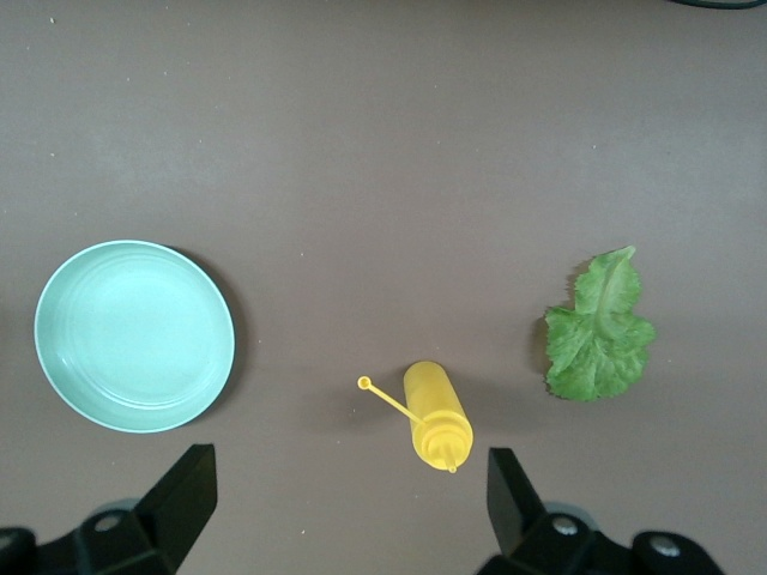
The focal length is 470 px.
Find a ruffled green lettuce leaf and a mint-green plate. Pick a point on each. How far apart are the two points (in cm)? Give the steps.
Ruffled green lettuce leaf: at (601, 330), depth ≈ 47.7 cm
Mint-green plate: at (131, 337), depth ≈ 48.1 cm
Difference across the image ≈ 48.8 cm
Depth difference = 48.1 − 47.7 = 0.4 cm
Total distance = √(difference across the image² + depth difference²) = √(48.8² + 0.4²) = 48.8 cm
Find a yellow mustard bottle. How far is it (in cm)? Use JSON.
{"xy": [435, 413], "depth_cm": 36.3}
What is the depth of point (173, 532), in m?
0.119
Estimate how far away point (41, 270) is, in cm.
47.6
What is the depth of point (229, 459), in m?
0.507
